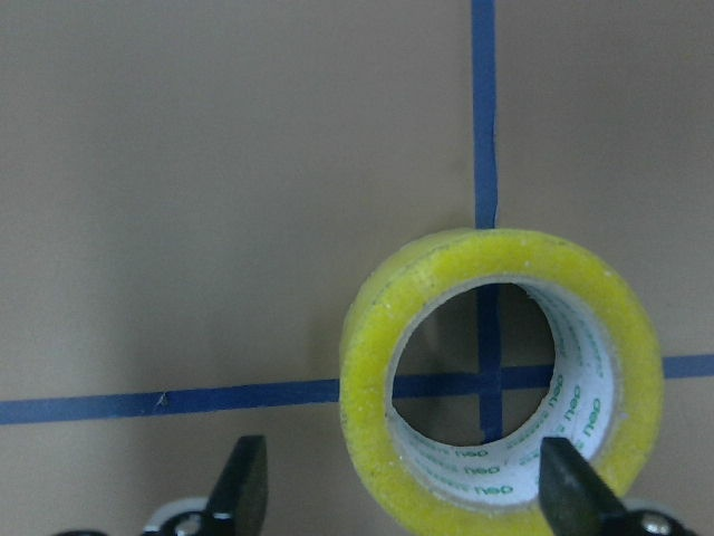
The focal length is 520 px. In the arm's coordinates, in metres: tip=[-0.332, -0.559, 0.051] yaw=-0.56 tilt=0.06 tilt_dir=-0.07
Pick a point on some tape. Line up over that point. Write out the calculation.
Tape: at (440, 488)
Going straight down, the gripper lands at: (396, 442)
Gap right in the picture ≈ 0.015 m
Gap up in the picture ≈ -0.019 m
Picture right, in the arm's axes = (cos(yaw), sin(yaw)) = (cos(-0.56), sin(-0.56)) = (0.847, -0.531)
Picture up, in the arm's axes = (-sin(yaw), cos(yaw)) = (0.531, 0.847)
Move = gap right × picture right + gap up × picture up = 0.015 × (0.847, -0.531) + (-0.019) × (0.531, 0.847) = (0.003, -0.024) m
Target = tip + move = (-0.332, -0.559) + (0.003, -0.024) = (-0.329, -0.583) m
Distance to move = √(0.003² + (-0.024)²) = 0.024 m
Lined up before the move (within 0.02 m)? 0.024 ≥ 0.02, so no
